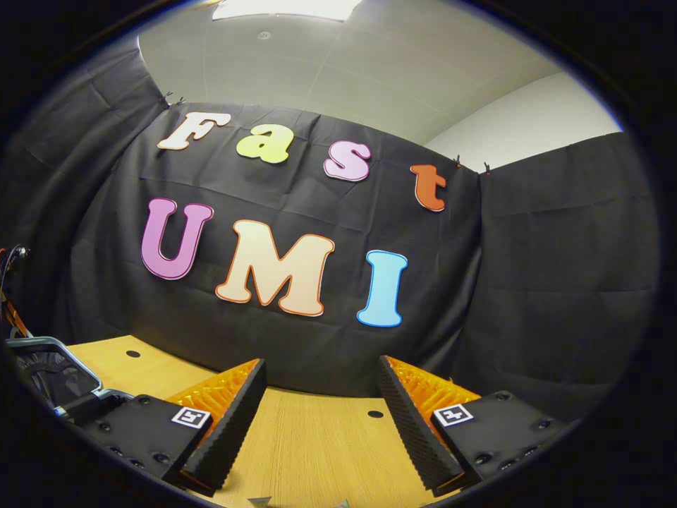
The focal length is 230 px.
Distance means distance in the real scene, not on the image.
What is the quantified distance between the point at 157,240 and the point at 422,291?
967 mm

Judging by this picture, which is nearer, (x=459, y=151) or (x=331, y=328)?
(x=331, y=328)

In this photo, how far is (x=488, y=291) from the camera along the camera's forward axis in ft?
2.68

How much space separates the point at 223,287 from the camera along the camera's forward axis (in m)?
0.62

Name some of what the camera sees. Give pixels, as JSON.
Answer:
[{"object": "black cloth wall", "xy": [544, 267]}]

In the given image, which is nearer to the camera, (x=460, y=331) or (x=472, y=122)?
(x=460, y=331)

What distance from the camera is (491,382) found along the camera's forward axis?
0.59 meters

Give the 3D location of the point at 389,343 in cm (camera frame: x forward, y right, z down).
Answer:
(73.5, 18.9, 36.7)

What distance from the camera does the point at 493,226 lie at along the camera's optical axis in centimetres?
91.1

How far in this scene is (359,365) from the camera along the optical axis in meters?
0.70

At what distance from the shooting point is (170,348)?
543 millimetres

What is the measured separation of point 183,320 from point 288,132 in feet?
3.05

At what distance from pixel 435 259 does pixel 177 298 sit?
3.164 feet

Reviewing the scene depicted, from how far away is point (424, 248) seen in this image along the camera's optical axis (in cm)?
85.5

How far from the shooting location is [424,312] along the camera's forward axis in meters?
0.79

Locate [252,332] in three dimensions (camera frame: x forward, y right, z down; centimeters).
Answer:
(63.2, -27.0, 28.4)

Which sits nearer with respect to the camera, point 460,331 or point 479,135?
point 460,331

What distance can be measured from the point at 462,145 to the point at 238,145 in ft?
6.20
